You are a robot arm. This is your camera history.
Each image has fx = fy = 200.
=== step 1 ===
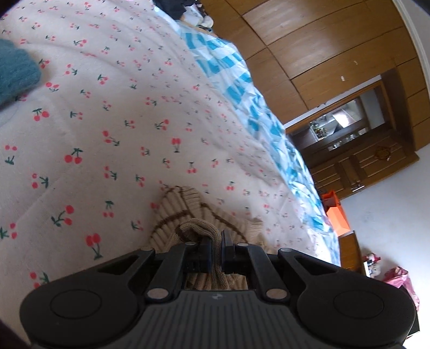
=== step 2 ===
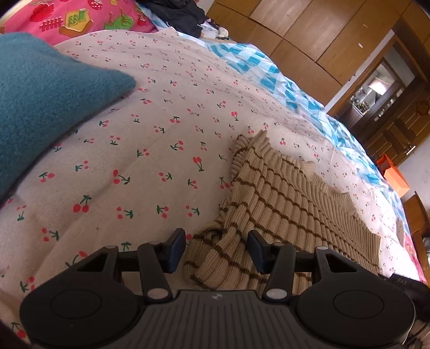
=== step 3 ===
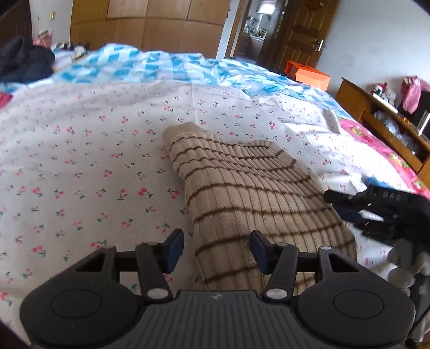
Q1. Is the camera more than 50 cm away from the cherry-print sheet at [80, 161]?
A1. No

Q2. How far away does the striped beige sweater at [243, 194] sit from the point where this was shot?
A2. 19.2 cm

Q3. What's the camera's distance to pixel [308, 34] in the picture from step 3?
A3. 197.5 cm

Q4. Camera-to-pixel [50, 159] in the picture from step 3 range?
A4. 24.0 cm

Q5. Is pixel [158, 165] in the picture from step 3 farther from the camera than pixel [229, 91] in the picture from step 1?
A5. No

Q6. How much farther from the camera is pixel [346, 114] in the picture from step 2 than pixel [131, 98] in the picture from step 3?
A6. 355.6 cm

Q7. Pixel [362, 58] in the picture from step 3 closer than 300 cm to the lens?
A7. Yes

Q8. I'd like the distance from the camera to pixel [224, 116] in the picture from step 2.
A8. 31.2 cm

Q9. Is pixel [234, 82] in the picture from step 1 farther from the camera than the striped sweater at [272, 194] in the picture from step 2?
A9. Yes

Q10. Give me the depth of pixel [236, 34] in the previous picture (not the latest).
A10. 176.0 cm

